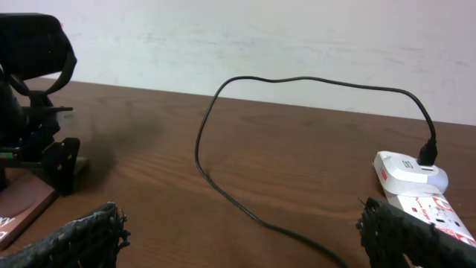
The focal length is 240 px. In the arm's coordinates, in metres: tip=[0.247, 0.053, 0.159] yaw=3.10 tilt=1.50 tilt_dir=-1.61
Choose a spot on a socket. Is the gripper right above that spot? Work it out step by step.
Socket: pixel (413, 179)
Going straight down, the gripper lands: below the picture
Gap right in the picture ~ 0.214 m
Gap up in the picture ~ 0.165 m
Picture right, in the arm's axes = (cos(yaw), sin(yaw)) = (cos(3.10), sin(3.10)) = (-0.999, 0.042)
Picture up, in the arm's axes = (-sin(yaw), cos(yaw)) = (-0.042, -0.999)
Move = gap right * picture right + gap up * picture up = 0.214 * (-0.999, 0.042) + 0.165 * (-0.042, -0.999) = (-0.221, -0.156) m
Goal = tip + move = (0.247, 0.053) + (-0.221, -0.156) = (0.026, -0.103) m
Distance to move = sqrt((-0.221)**2 + (-0.156)**2) = 0.271 m
Lined up (within 0.02 m)? 0.271 >= 0.02, so no
